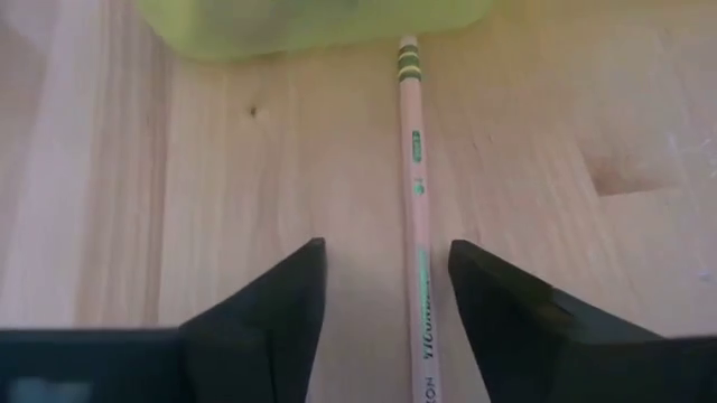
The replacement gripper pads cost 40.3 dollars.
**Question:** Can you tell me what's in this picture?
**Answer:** A pencil with green markings lies on a light wooden surface between two black gripper fingers, with part of a yellow-green object at the top.

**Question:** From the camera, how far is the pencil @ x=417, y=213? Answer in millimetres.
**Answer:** 111 mm

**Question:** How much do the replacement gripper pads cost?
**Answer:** 40.3 dollars

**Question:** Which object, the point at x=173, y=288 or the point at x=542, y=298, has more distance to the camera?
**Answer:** The point at x=173, y=288

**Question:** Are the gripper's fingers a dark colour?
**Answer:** Yes, they're black.

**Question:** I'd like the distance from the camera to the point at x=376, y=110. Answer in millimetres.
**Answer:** 124 mm

